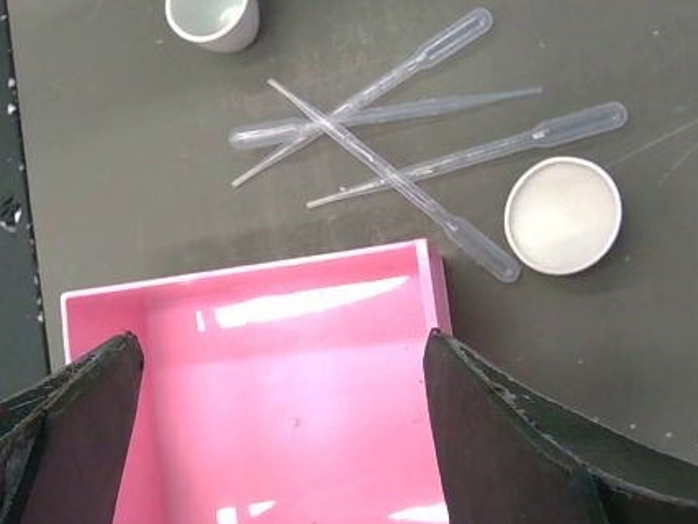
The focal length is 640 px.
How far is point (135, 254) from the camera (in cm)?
36.6
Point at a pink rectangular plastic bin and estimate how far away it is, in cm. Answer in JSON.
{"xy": [282, 513], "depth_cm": 32.5}
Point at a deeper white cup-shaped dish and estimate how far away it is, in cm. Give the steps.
Position in the image: (208, 5)
Edge pixels: (166, 3), (256, 3)
Size in pixels = 256 - 166 = 90 px
Actual size ~ 4.8 cm
Distance from the camera = focal length * actual size / size in pixels = 640 * 4.8 / 90 = 34.1 cm
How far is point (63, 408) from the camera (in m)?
0.099
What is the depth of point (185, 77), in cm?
36.5
